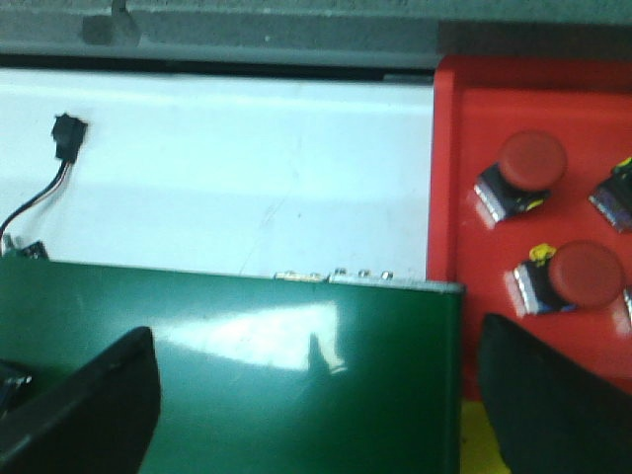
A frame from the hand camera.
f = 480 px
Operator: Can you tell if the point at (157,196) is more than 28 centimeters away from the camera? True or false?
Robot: true
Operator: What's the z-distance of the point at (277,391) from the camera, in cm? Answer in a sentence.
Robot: Measured from the camera, the point at (277,391) is 27.8 centimeters away.
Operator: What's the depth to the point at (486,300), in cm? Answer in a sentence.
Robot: The distance from the camera to the point at (486,300) is 33.7 centimeters.
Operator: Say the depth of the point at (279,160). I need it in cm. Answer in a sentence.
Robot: The z-distance from the camera to the point at (279,160) is 38.9 centimeters.
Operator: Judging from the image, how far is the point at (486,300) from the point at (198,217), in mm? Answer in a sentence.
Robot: A straight line from the point at (486,300) to the point at (198,217) would be 224 millimeters long.
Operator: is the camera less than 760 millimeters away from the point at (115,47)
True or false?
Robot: true
